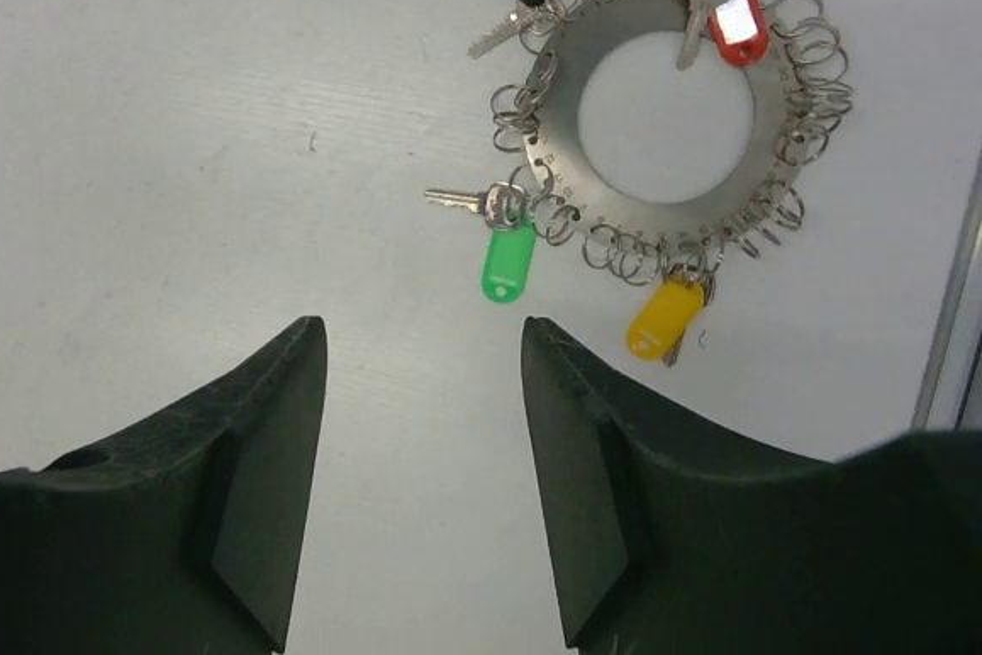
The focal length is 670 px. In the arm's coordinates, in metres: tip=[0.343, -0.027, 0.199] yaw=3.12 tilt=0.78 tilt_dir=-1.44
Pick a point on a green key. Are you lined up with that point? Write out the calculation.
Green key: pixel (509, 257)
Going straight down, the gripper lands at: (486, 242)
Offset right in the image ≈ 0.012 m
Offset up in the image ≈ -0.008 m
Image right, in the arm's axes = (cos(yaw), sin(yaw)) = (cos(3.12), sin(3.12)) = (-1.000, 0.022)
Image up, in the arm's axes = (-sin(yaw), cos(yaw)) = (-0.022, -1.000)
Move = offset right × image right + offset up × image up = 0.012 × (-1.000, 0.022) + (-0.008) × (-0.022, -1.000) = (-0.012, 0.008) m
Goal = tip + move = (0.343, -0.027) + (-0.012, 0.008) = (0.331, -0.019) m
Distance to move = √((-0.012)² + 0.008²) = 0.014 m
Lined up (within 0.02 m)? 0.014 < 0.02, so yes
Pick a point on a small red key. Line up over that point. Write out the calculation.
Small red key: pixel (738, 27)
Going straight down, the gripper lands at: (486, 242)
Offset right in the image ≈ 0.120 m
Offset up in the image ≈ 0.106 m
Image right, in the arm's axes = (cos(yaw), sin(yaw)) = (cos(3.12), sin(3.12)) = (-1.000, 0.022)
Image up, in the arm's axes = (-sin(yaw), cos(yaw)) = (-0.022, -1.000)
Move = offset right × image right + offset up × image up = 0.120 × (-1.000, 0.022) + 0.106 × (-0.022, -1.000) = (-0.122, -0.103) m
Goal = tip + move = (0.343, -0.027) + (-0.122, -0.103) = (0.221, -0.130) m
Distance to move = √((-0.122)² + (-0.103)²) = 0.160 m
Lined up already (within 0.02 m)? 0.160 ≥ 0.02, so no
